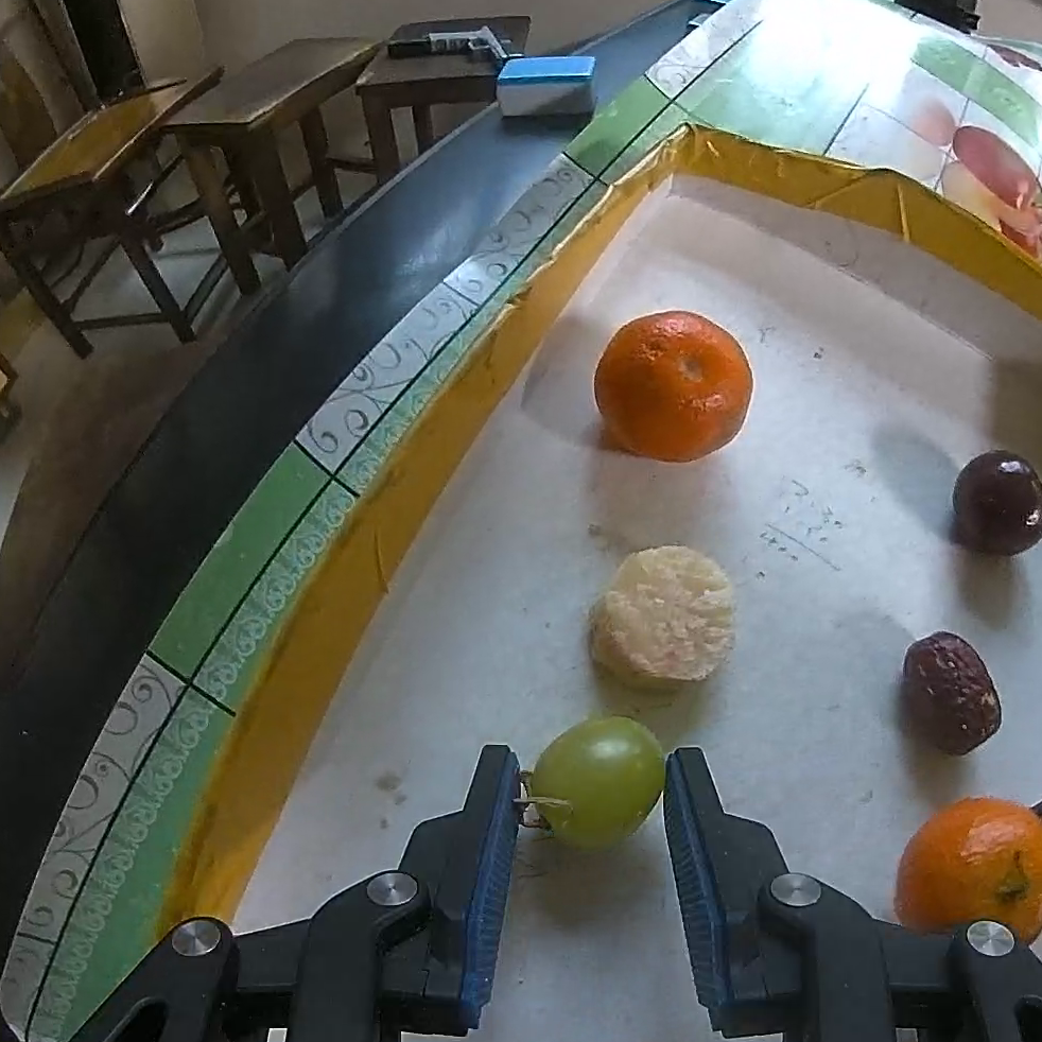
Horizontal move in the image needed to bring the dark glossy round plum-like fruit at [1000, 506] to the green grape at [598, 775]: left.
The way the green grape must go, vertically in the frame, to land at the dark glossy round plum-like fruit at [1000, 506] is up.
